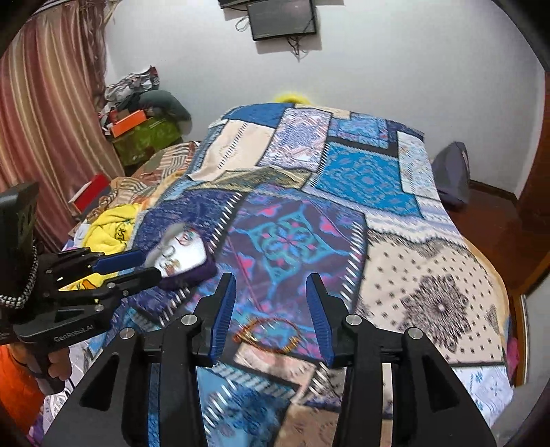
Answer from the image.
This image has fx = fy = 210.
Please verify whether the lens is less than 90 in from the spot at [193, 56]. yes
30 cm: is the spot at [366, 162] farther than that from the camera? yes
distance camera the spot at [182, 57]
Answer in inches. 43.7 in
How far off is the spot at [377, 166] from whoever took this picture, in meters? 0.507 m
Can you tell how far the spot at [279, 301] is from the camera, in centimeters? 24.3 cm
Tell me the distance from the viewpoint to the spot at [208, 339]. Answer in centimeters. 6.8 cm
